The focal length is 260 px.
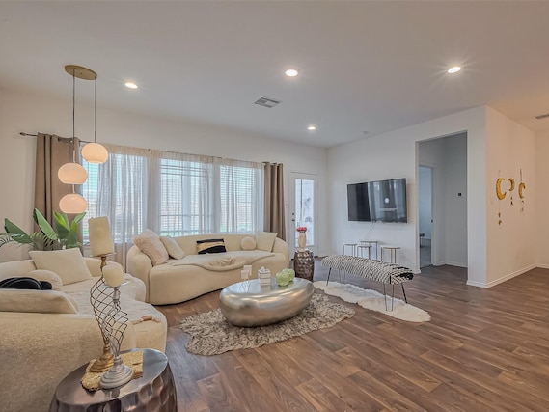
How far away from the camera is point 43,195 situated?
12.1 feet

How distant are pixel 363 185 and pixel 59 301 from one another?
556 centimetres

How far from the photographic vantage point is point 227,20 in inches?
86.2

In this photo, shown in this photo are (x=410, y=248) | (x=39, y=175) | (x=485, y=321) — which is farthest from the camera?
(x=410, y=248)

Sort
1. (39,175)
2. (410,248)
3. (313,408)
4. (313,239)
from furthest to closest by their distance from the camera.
(313,239), (410,248), (39,175), (313,408)

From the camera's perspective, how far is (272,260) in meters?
4.55

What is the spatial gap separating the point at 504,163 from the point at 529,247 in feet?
6.99

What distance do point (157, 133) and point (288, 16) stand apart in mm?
3324

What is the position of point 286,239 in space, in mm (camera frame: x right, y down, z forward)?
(275, 790, 6113)

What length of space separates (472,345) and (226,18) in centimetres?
358

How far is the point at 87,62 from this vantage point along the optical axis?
2808 mm

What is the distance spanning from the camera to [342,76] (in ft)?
10.2

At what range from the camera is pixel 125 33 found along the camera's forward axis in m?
2.34

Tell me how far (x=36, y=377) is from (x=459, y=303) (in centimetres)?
418

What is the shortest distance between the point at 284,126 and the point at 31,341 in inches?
183

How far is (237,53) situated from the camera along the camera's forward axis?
104 inches

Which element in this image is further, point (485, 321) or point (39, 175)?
point (39, 175)

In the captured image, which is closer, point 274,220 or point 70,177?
point 70,177

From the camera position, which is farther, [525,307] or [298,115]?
[298,115]

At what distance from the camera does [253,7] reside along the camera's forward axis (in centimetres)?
204

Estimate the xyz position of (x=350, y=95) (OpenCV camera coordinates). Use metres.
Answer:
(1.07, -1.55, 3.65)

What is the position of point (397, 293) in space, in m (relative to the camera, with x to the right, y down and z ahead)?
(1.81, 1.29, 3.84)

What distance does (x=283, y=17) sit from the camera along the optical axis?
84.6 inches
